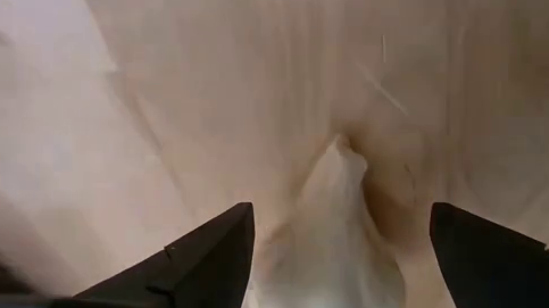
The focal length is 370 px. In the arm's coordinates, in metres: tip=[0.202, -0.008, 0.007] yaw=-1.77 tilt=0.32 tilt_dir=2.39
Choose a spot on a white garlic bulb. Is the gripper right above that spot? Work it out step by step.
White garlic bulb: pixel (325, 260)
Where the gripper would land: (344, 226)
Gap right in the image ≈ -0.004 m
Gap up in the image ≈ -0.006 m
Image right, in the arm's axes = (cos(yaw), sin(yaw)) = (cos(-1.77), sin(-1.77)) = (-0.198, -0.980)
Image up, in the arm's axes = (-sin(yaw), cos(yaw)) = (0.980, -0.198)
Move = gap right × image right + gap up × image up = -0.004 × (-0.198, -0.980) + (-0.006) × (0.980, -0.198) = (-0.005, 0.005) m
Target = tip + move = (0.202, -0.008) + (-0.005, 0.005) = (0.197, -0.003) m
Distance to move = √((-0.005)² + 0.005²) = 0.007 m
Lined up (within 0.02 m)? 0.007 < 0.02, so yes
